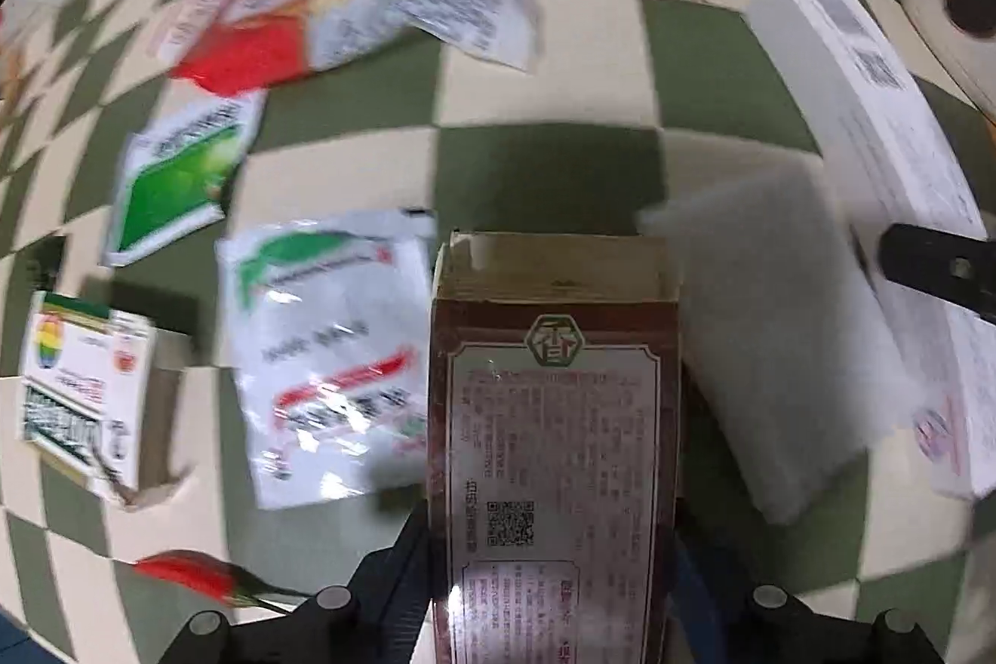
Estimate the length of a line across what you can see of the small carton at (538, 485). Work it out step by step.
Physical size ~ 5.8 cm
Edge pixels: (429, 483), (675, 489)
Size in the image = sqrt((675 - 429)**2 + (489 - 483)**2) = 246 px
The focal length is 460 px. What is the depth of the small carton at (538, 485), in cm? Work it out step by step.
Distance from the camera = focal length * physical size / size in the image = 460 * 5.8 / 246 = 10.8 cm
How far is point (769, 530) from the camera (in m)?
0.139
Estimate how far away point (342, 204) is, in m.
0.139
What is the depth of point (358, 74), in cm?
14.4
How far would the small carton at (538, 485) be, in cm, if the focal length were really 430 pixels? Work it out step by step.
Distance from the camera = focal length * physical size / size in the image = 430 * 5.8 / 246 = 10.1 cm
